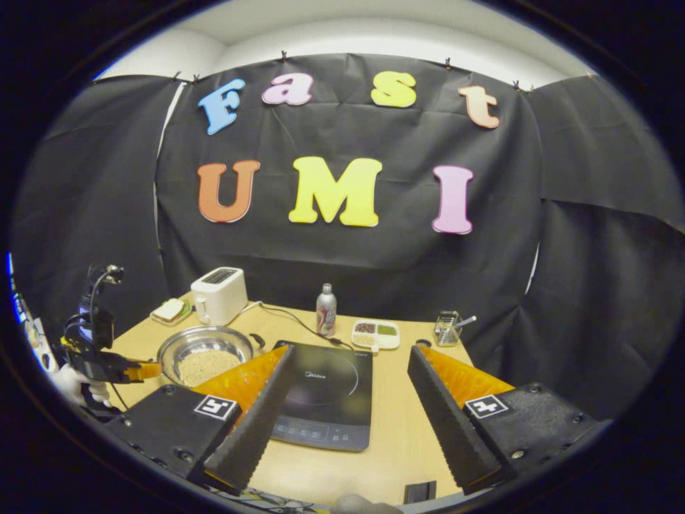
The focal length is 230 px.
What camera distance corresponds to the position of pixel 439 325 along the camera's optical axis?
70.6 cm

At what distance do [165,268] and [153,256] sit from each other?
0.403ft

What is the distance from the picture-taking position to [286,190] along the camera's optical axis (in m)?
0.893

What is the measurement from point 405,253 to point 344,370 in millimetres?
557

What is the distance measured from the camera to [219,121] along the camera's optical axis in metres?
0.874

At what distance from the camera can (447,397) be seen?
0.073 meters

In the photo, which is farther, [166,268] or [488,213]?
[166,268]

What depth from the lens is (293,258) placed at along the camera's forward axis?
36.88 inches

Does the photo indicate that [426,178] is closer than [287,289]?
Yes

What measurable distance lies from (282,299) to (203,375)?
0.578m

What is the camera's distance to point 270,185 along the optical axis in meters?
0.896

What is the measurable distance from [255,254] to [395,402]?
819 mm

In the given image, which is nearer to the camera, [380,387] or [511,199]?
[380,387]

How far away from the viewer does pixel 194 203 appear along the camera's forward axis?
0.933 meters

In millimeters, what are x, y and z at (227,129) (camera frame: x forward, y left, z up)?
(863, 567, 708)

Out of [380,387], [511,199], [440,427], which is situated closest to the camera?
[440,427]

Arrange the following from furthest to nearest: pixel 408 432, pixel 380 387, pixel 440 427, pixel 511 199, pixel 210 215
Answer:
pixel 210 215 → pixel 511 199 → pixel 380 387 → pixel 408 432 → pixel 440 427

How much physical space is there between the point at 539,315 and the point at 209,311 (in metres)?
1.285

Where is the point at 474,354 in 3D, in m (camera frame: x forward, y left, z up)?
(0.925, -0.656, -0.550)

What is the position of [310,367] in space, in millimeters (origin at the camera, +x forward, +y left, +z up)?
(501, 79, -302)

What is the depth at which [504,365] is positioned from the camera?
81.1cm

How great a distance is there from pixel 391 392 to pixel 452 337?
308mm

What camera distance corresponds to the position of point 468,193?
79.6 centimetres
